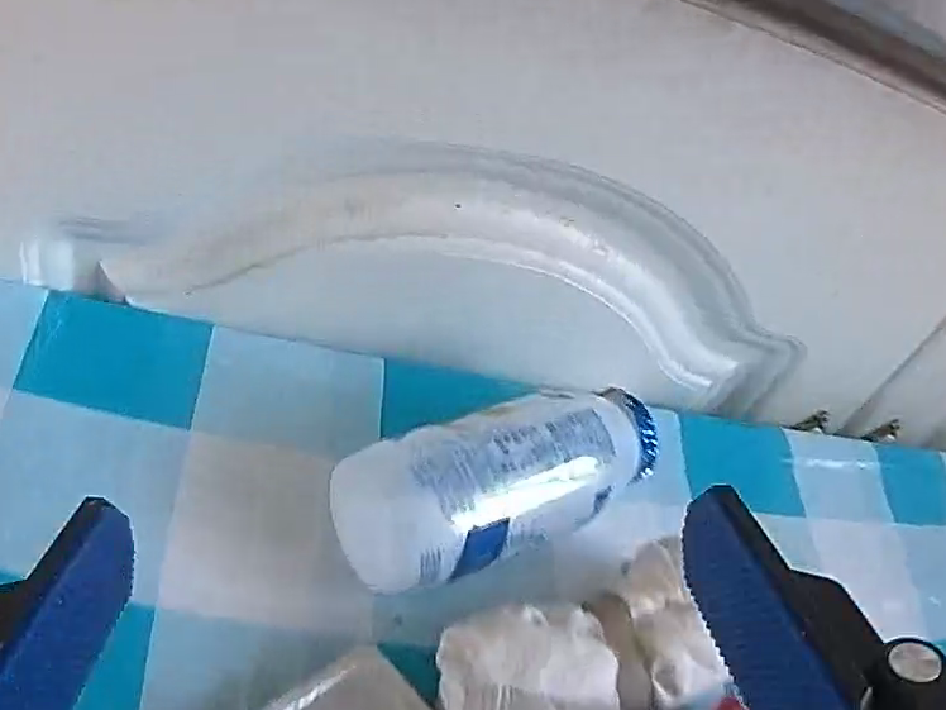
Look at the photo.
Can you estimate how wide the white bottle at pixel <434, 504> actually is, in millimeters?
37
